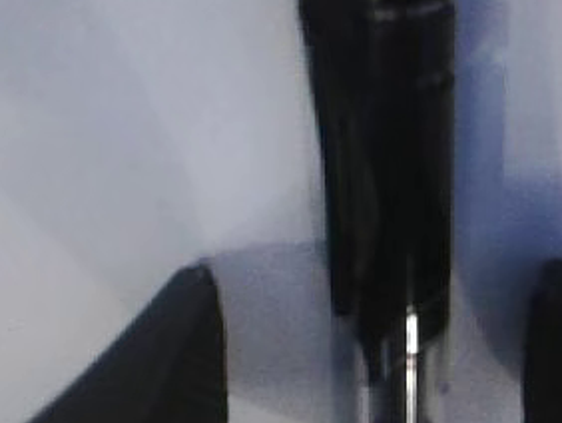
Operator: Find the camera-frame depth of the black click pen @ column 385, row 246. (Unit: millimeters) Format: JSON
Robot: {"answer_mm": 106}
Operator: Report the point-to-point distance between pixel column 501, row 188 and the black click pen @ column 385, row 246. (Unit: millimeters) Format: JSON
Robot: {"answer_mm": 16}
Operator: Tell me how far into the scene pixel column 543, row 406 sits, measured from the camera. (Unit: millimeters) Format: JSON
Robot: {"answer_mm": 111}
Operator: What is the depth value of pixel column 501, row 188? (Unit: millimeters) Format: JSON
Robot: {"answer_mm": 111}
